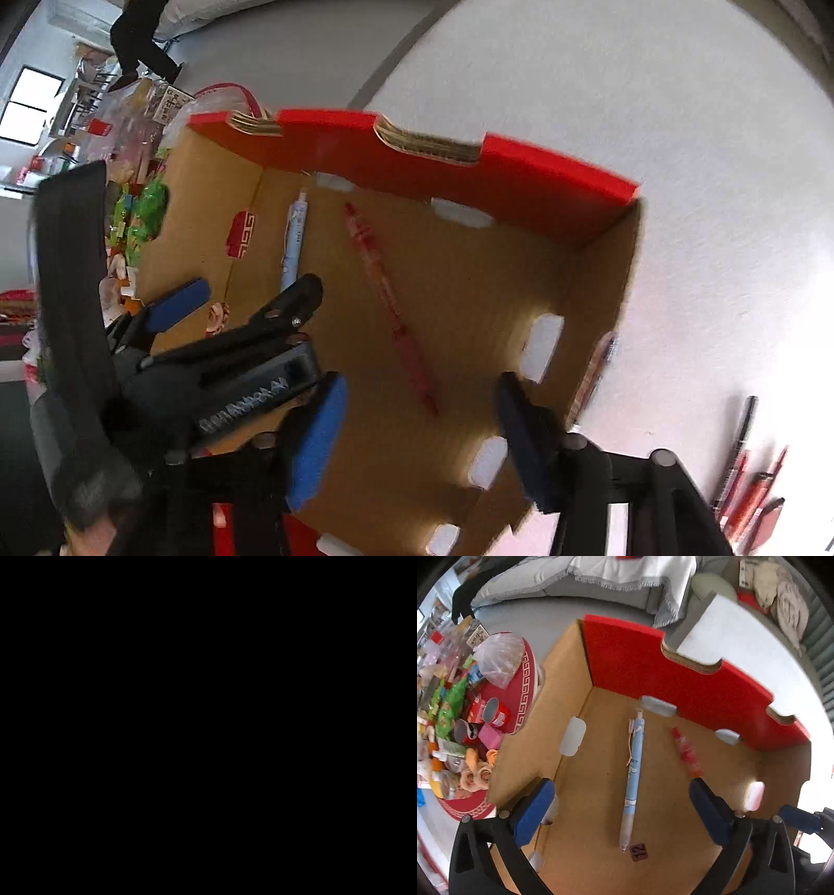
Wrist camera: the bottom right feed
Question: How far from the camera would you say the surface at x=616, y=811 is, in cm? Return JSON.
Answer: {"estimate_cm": 13.6}

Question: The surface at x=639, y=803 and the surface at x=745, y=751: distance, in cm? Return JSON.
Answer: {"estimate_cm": 14.1}

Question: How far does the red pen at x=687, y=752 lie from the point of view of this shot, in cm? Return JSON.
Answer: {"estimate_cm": 14.6}

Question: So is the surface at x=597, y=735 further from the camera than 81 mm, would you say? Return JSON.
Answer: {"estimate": true}

